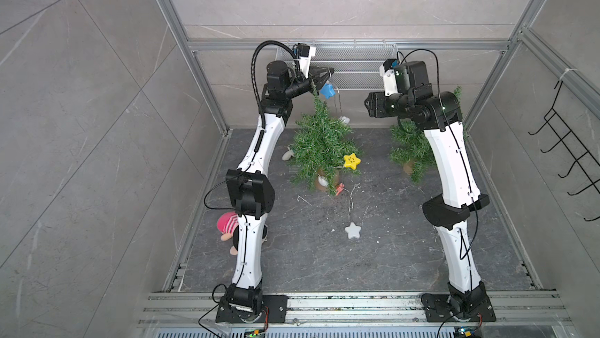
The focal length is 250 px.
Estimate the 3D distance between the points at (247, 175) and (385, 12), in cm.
70.1
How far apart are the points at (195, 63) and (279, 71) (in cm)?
49.7
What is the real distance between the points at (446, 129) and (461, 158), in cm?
7.0
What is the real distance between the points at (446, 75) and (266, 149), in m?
0.82
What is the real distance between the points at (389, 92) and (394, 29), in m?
0.37
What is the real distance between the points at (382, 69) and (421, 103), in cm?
19.8
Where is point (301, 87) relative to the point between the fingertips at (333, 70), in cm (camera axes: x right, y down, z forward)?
-9.6, 7.2, -6.0
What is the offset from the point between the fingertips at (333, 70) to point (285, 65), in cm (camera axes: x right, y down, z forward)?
-13.0, 2.8, -12.8
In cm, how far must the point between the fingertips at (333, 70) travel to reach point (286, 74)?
18.5
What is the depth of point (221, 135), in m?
1.26
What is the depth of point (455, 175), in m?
0.53
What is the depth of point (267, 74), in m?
0.68
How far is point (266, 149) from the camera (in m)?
0.63
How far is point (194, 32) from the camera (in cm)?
91.5
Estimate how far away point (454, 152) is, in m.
0.52
